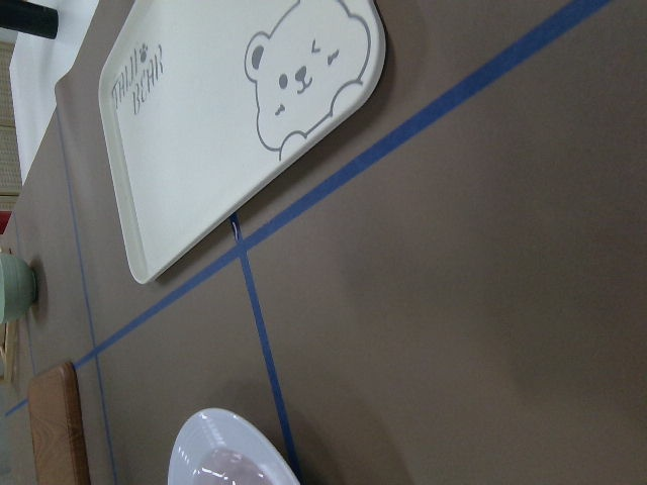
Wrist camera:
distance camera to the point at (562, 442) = 19.6 centimetres
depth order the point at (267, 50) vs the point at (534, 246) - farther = the point at (267, 50)
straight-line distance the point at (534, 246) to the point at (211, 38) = 31.0 centimetres
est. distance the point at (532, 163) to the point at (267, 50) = 21.0 centimetres
